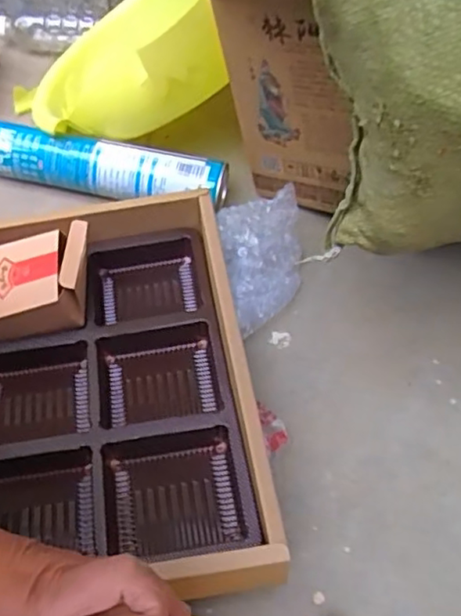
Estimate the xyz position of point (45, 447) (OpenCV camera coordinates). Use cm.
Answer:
(-16.1, 12.1, 51.5)

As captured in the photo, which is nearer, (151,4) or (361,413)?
(361,413)

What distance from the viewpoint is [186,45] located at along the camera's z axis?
0.621 metres

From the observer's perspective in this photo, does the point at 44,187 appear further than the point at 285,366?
Yes

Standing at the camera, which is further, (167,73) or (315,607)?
(167,73)

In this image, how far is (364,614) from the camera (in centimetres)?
50.8

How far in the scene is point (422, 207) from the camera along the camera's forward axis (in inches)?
15.59

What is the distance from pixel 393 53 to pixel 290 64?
0.279m

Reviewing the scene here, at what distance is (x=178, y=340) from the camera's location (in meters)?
0.604

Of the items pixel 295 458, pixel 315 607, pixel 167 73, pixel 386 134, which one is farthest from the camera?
pixel 167 73

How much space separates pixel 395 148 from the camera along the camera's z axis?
0.372 metres

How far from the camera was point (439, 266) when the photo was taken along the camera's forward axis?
727 millimetres

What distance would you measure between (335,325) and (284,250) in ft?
0.322

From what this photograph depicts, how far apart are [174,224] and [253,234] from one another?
85 mm

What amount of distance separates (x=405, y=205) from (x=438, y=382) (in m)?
0.287

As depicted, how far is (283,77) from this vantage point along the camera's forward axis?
605 millimetres

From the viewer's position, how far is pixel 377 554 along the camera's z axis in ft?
1.760

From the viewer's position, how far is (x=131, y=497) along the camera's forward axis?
51.8 centimetres

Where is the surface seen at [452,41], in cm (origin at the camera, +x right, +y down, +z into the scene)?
(10.8, -13.1, 31.4)

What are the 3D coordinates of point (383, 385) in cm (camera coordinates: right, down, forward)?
(15.2, 7.8, 62.8)

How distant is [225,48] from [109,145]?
17.7cm

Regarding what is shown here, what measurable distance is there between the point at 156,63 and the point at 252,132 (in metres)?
0.133

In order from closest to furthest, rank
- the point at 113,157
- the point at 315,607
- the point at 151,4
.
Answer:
the point at 315,607 → the point at 113,157 → the point at 151,4
